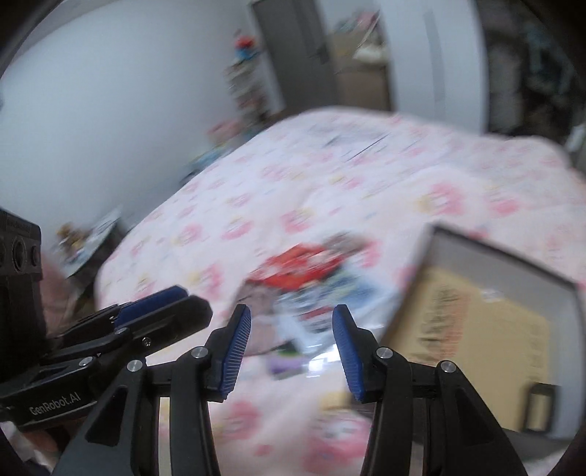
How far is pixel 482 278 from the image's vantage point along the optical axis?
230 mm

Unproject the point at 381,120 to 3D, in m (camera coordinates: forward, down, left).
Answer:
(0.886, -0.619, -0.432)

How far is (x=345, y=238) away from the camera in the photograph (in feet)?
1.436

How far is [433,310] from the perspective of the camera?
0.774ft

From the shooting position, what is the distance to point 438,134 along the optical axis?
0.718 m

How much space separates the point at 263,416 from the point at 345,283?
0.251 metres

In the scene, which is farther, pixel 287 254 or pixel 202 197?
pixel 202 197

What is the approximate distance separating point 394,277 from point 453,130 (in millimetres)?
910

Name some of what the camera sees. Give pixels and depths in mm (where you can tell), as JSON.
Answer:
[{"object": "grey open box", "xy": [476, 322], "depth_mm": 205}, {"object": "red packet", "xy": [304, 271]}]

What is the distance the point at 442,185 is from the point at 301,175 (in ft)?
1.398

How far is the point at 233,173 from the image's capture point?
814 millimetres

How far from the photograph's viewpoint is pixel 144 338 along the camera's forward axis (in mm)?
87

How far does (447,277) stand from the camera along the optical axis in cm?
26.1

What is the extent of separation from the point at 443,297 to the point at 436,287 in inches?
0.67

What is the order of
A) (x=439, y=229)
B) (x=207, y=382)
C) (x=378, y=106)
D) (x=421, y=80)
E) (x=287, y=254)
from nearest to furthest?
(x=207, y=382)
(x=439, y=229)
(x=287, y=254)
(x=421, y=80)
(x=378, y=106)

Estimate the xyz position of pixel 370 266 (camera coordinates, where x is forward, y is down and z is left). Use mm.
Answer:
(371, 28, -137)

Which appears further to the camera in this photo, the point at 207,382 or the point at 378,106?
the point at 378,106

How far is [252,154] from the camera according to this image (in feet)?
2.958
